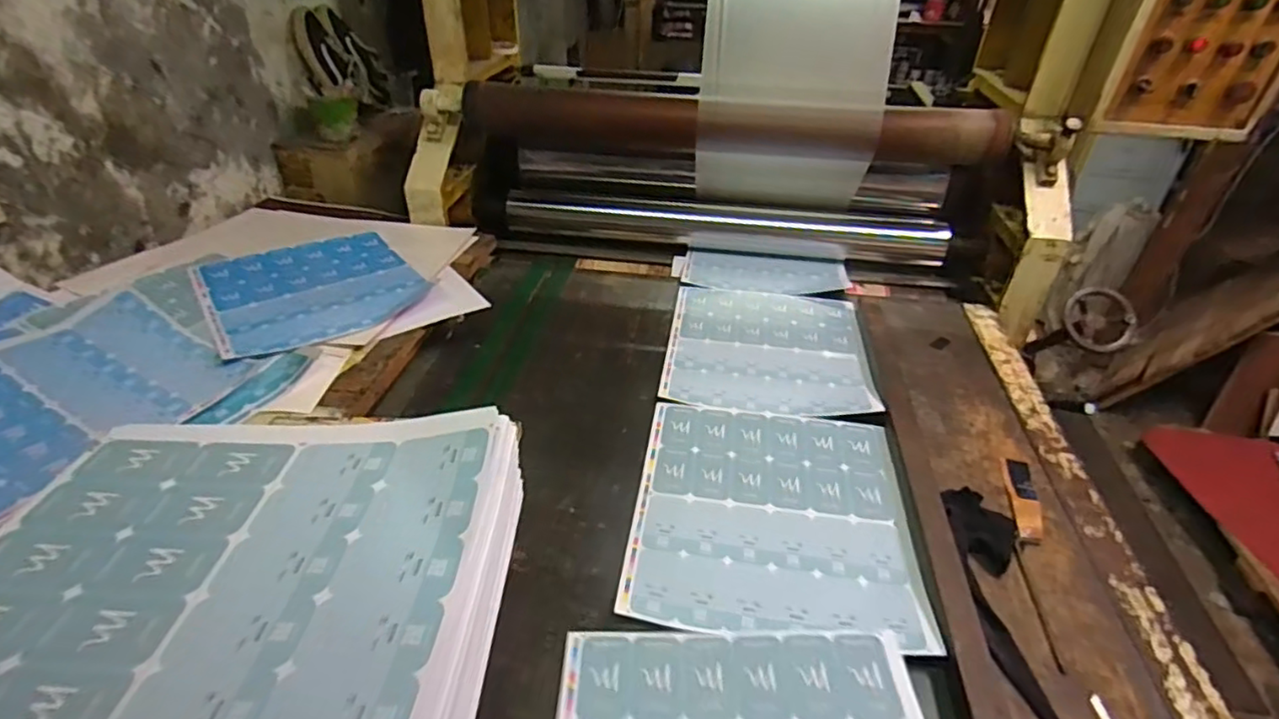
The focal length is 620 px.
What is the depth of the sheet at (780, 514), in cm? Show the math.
Endpoints: (613, 609), (944, 646)
Real size ≈ 44.9 cm
Size in the image = √((944 − 613)² + (646 − 609)²) = 333 px
Depth = focal length × real size ÷ size in the image = 620 × 44.9 ÷ 333 = 83.6 cm
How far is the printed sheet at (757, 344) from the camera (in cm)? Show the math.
Endpoints: (659, 387), (885, 408)
Real size ≈ 42.0 cm
Size in the image = √((885 − 659)² + (408 − 387)²) = 227 px
Depth = focal length × real size ÷ size in the image = 620 × 42.0 ÷ 227 = 114.7 cm
